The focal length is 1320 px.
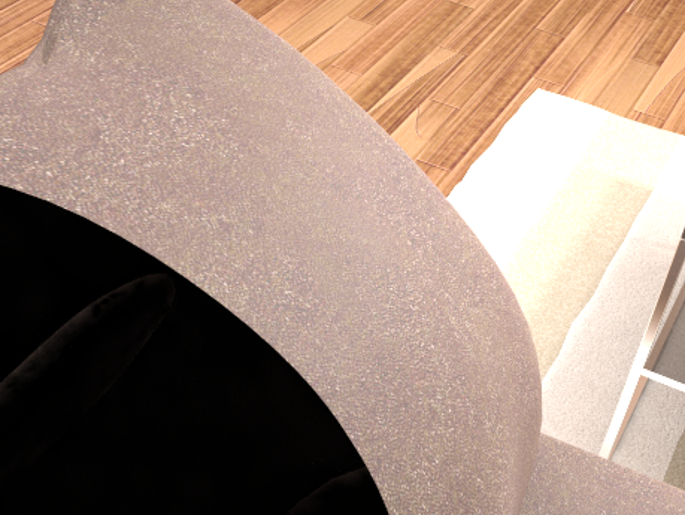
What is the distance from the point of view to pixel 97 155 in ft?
3.02

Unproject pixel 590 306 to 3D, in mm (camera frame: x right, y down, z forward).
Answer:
(471, 95, 2569)

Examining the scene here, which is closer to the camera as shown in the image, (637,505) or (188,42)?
(188,42)

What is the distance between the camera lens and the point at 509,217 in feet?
9.18

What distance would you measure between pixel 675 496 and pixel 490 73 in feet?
6.95

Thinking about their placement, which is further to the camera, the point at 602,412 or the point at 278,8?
the point at 278,8

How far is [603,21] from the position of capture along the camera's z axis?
3.73m

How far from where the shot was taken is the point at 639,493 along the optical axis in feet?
4.41

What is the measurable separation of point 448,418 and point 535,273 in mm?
1689

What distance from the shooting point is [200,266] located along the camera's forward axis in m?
0.88

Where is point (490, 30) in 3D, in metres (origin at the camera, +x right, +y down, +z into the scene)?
(0.39, -0.60, 3.57)

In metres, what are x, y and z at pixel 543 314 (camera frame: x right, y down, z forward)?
(0.38, 0.11, 2.54)

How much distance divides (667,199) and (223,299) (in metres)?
2.23

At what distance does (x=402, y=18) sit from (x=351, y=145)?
8.19ft

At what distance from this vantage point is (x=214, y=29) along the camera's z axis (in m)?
1.16

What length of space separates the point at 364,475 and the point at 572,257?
1.49 m

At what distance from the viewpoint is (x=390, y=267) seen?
39.5 inches

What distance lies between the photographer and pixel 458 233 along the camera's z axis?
118 centimetres

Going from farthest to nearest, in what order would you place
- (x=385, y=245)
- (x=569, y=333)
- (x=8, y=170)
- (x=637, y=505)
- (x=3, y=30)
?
(x=3, y=30)
(x=569, y=333)
(x=637, y=505)
(x=385, y=245)
(x=8, y=170)

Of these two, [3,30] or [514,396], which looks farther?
[3,30]

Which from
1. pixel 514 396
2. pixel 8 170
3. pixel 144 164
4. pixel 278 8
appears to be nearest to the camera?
pixel 8 170

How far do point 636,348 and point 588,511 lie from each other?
1.23 metres

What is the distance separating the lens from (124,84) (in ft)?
3.41
